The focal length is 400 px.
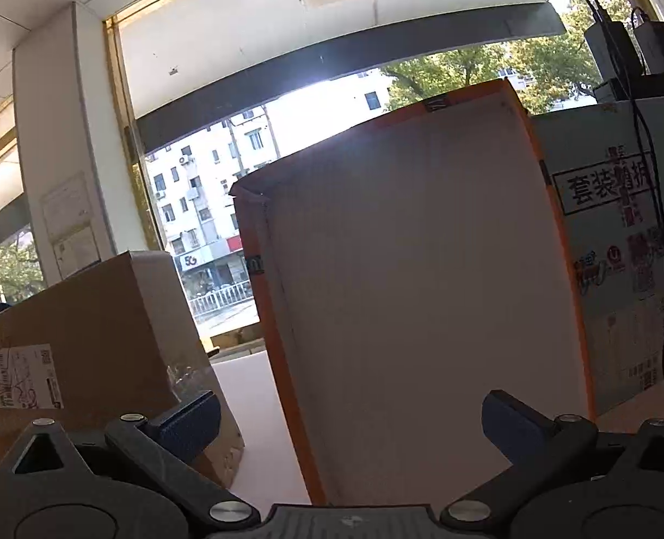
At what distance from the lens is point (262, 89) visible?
138.57 inches

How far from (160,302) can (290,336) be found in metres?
0.197

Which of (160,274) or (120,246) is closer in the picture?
(160,274)

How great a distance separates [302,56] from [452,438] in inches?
152.38

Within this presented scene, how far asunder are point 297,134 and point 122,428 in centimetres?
383.5

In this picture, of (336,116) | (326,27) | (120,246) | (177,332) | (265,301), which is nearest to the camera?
(265,301)

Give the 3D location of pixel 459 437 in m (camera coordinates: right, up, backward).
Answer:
(0.085, -0.112, -0.247)

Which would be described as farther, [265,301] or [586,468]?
[265,301]

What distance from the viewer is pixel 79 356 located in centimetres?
36.3

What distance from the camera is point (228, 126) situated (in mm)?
3591

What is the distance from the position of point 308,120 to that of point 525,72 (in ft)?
7.335

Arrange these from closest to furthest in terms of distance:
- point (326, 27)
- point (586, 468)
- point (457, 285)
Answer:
point (586, 468) < point (457, 285) < point (326, 27)

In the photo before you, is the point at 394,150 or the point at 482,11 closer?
the point at 394,150

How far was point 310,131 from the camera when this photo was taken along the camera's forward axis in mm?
3673

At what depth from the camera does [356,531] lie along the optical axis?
1.97 inches

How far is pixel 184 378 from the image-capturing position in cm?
41.6

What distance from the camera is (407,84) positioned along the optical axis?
3.577 metres

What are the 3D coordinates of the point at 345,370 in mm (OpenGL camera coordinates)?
(9, -70, -276)

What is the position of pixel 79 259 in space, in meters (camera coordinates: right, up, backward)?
(-1.215, 0.066, -1.687)

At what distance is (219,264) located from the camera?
3.502 metres

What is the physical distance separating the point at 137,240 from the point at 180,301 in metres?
1.659

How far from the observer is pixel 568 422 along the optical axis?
0.080m

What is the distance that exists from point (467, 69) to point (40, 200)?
370.2cm
